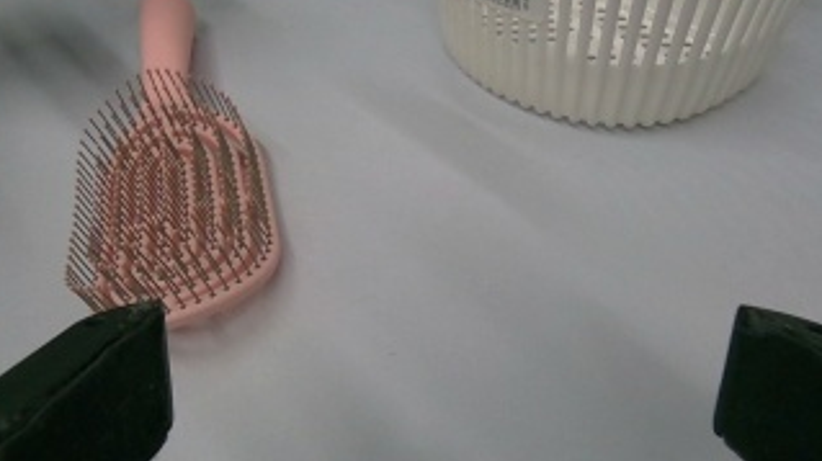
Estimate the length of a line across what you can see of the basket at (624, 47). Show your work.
True size ≈ 12.8 cm
Edge pixels: (447, 46), (774, 46)
Size in the image = 774 - 447 = 327 px
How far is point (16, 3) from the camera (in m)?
0.38
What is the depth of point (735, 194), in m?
0.20
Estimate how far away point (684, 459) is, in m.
0.15
